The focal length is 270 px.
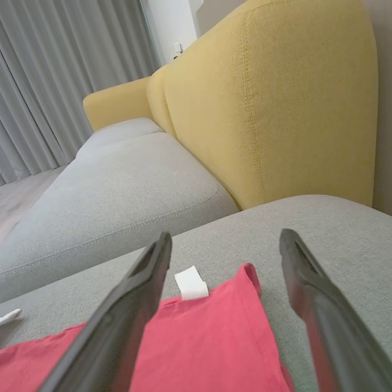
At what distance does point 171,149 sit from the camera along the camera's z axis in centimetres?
101.3

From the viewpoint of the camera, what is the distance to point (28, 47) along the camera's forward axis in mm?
3030

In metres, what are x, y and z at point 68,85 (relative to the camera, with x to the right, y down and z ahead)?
(-1.408, -1.225, 3.209)

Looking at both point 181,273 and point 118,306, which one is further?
point 181,273

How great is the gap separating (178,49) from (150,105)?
1.868 feet

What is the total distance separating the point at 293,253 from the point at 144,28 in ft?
12.080

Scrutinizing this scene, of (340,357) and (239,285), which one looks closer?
(340,357)

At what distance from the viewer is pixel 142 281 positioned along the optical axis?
0.082 meters

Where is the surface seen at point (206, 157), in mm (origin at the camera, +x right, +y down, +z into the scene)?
(36, -117, 829)

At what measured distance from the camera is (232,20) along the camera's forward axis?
493 millimetres

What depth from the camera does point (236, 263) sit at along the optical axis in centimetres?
29.4

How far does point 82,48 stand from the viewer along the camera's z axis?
3133mm

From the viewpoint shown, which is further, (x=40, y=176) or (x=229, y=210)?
(x=40, y=176)

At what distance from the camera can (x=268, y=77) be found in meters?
0.459

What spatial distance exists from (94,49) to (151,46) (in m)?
0.618

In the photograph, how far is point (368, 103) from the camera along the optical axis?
50.3 cm

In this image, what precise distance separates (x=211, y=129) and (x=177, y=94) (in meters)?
0.438
